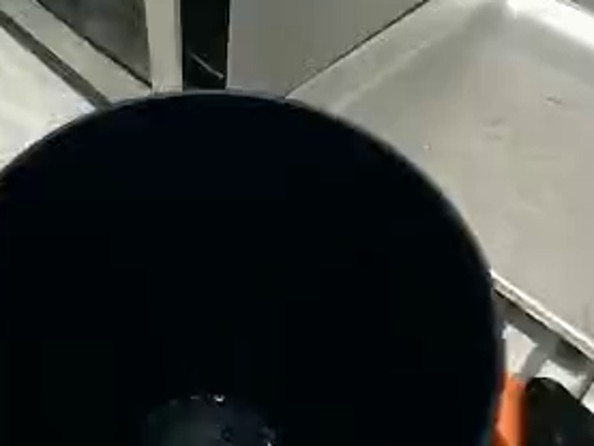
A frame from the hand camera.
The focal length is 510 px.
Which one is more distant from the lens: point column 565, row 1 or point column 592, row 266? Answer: point column 565, row 1
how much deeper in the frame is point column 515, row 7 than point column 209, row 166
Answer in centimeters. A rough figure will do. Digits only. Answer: 32
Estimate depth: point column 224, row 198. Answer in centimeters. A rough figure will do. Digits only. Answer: 13
